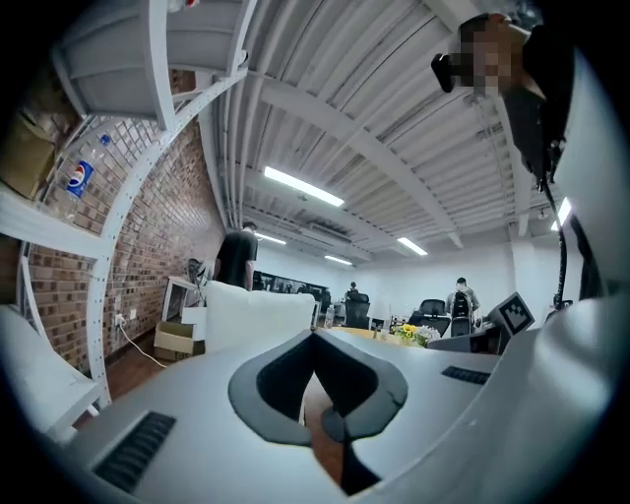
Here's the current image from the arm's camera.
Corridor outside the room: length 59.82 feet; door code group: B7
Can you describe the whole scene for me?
This is a wide fisheye view of an office-like room with a brick wall on the left, a pale ribbed ceiling and long bright lights. A gripper with dark curved pads fills the bottom of the view, and metal shelving stands on the left. Several people are around the room, along with black office chairs and some yellow flowers.
Which is closer: the spot at (265, 238), the spot at (268, 119)? Return JSON.
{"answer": "spot at (268, 119)"}
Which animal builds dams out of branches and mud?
The beaver
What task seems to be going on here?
Unclear; the gripper isn't holding anything
What's the extra depth of the spot at (332, 211) beyond the spot at (343, 119)? Use m. Return JSON.
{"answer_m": 1.87}
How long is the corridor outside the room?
The corridor is 59.82 feet long.
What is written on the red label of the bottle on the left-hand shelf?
The label is blue, and it says Pepsi
How much distance separates the camera from the point at pixel (257, 313)? Use m. Return JSON.
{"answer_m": 0.45}
